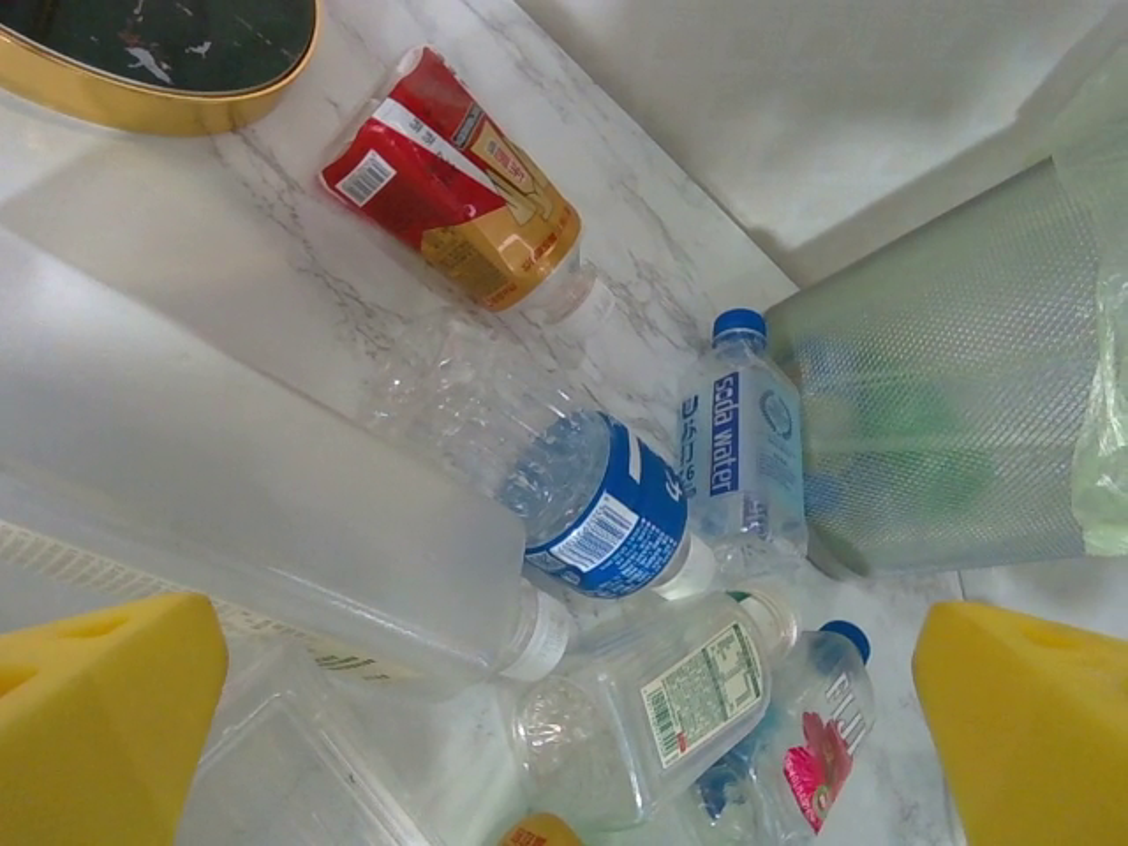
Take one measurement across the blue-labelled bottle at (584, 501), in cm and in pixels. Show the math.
Real size ≈ 15.8 cm
Edges: (399, 338), (690, 594)
Size in pixels = √((690 − 399)² + (594 − 338)²) = 388 px
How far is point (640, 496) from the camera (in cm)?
24.9
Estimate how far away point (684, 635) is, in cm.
25.2
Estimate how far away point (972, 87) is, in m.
0.462
